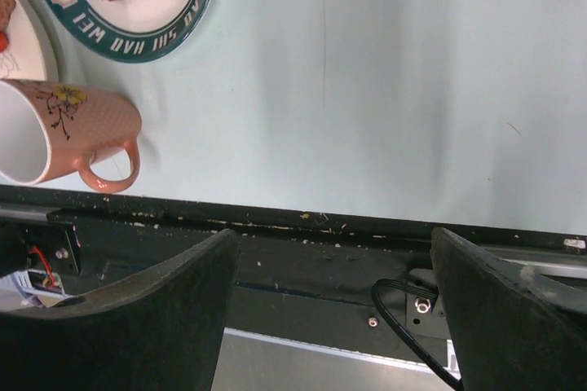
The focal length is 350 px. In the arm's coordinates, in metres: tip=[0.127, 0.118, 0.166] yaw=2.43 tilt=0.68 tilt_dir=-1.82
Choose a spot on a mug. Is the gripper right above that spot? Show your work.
Mug: at (59, 125)
Going straight down, the gripper lands at: (398, 167)
Gap right in the image ≈ -0.243 m
Gap up in the image ≈ 0.035 m
Image right, in the arm's axes = (cos(yaw), sin(yaw)) = (cos(2.43), sin(2.43)) = (-0.757, 0.653)
Image up, in the arm's axes = (-sin(yaw), cos(yaw)) = (-0.653, -0.757)
Move = gap right × image right + gap up × image up = -0.243 × (-0.757, 0.653) + 0.035 × (-0.653, -0.757) = (0.161, -0.185) m
Target = tip + move = (0.127, 0.118) + (0.161, -0.185) = (0.288, -0.067) m
Distance to move = √(0.161² + (-0.185)²) = 0.245 m
Lined up (within 0.02 m)? 0.245 ≥ 0.02, so no
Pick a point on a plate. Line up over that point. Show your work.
Plate: at (132, 30)
Going straight down, the gripper lands at: (398, 167)
Gap right in the image ≈ -0.243 m
Gap up in the image ≈ 0.114 m
Image right, in the arm's axes = (cos(yaw), sin(yaw)) = (cos(2.43), sin(2.43)) = (-0.757, 0.653)
Image up, in the arm's axes = (-sin(yaw), cos(yaw)) = (-0.653, -0.757)
Move = gap right × image right + gap up × image up = -0.243 × (-0.757, 0.653) + 0.114 × (-0.653, -0.757) = (0.110, -0.245) m
Target = tip + move = (0.127, 0.118) + (0.110, -0.245) = (0.237, -0.127) m
Distance to move = √(0.110² + (-0.245)²) = 0.269 m
Lined up already (within 0.02 m)? 0.269 ≥ 0.02, so no
